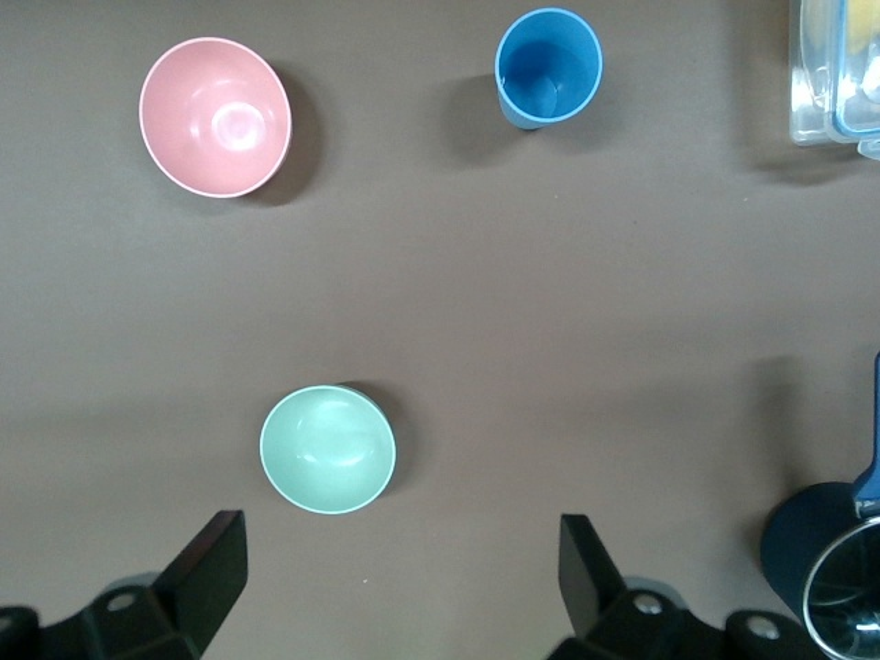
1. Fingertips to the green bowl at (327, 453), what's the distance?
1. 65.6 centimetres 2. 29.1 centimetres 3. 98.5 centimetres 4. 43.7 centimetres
4
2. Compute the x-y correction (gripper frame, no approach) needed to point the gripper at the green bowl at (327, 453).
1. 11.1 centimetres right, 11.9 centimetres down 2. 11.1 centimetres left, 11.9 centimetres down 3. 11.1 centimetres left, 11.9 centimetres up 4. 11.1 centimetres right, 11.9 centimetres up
2
